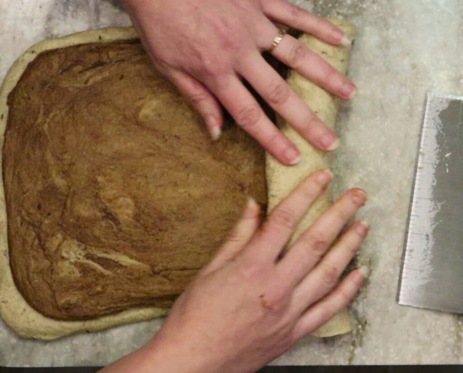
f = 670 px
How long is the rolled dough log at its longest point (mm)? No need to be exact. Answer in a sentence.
The object referred to as the rolled dough log is roughly 225 millimeters long.
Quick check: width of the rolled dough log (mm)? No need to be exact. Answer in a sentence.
The physical width of the rolled dough log comes out to 44 millimeters.
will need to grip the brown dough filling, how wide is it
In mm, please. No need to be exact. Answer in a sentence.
Measured across, the brown dough filling comes to 189 millimeters.
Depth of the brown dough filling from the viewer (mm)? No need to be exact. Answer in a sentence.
The distance from the camera to the brown dough filling is 479 millimeters.
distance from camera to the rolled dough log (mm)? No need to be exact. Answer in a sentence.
In this image, the depth of the rolled dough log is roughly 470 millimeters.
